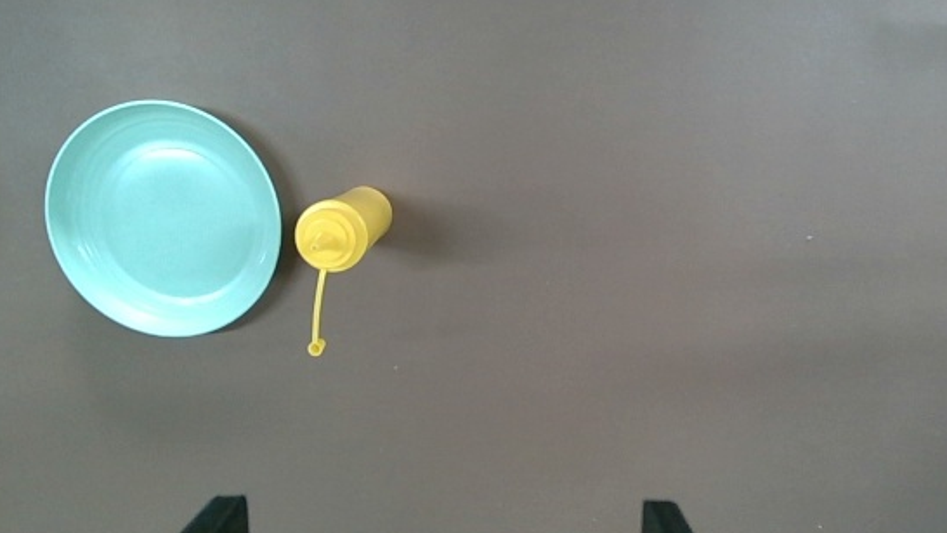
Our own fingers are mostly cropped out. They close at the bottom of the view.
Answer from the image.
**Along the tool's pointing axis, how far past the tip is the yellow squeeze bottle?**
275 millimetres

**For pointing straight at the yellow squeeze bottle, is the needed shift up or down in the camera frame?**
up

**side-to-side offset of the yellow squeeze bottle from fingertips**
86 millimetres to the left

